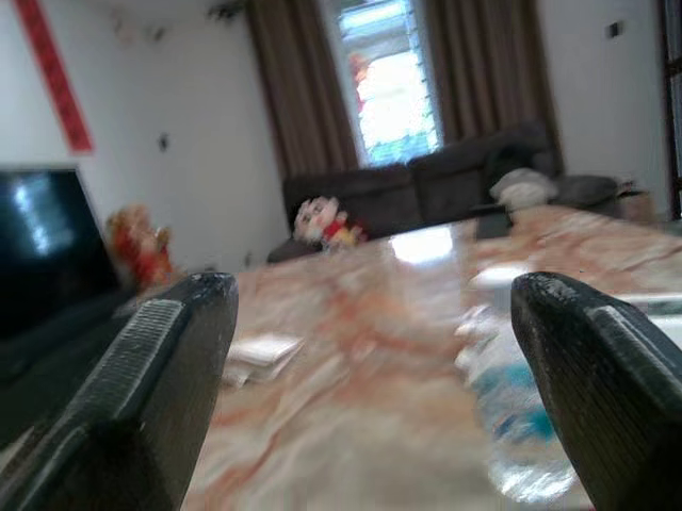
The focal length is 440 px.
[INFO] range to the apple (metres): not in view
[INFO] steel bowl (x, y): not in frame
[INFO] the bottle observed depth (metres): 0.265
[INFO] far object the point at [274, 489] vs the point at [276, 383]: point at [276, 383]
